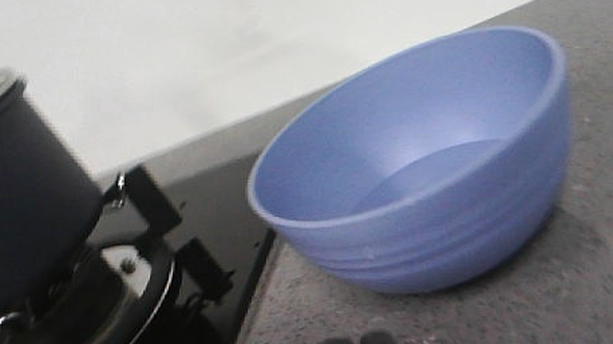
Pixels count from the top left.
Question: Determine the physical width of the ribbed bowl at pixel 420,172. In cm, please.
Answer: About 12.0 cm

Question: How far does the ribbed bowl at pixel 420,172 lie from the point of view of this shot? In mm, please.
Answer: About 349 mm

